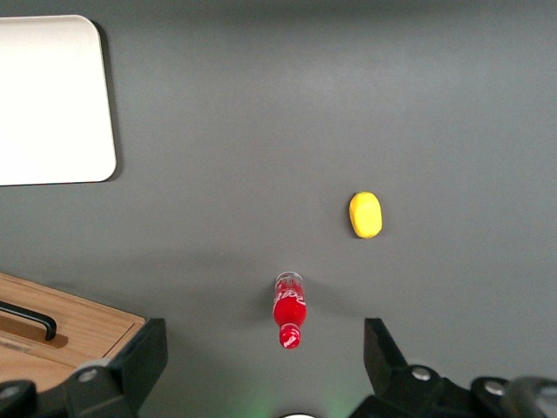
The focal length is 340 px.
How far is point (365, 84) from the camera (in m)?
0.568
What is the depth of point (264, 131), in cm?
57.8
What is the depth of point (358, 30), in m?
0.552
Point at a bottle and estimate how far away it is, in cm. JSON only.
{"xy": [289, 306], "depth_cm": 49.8}
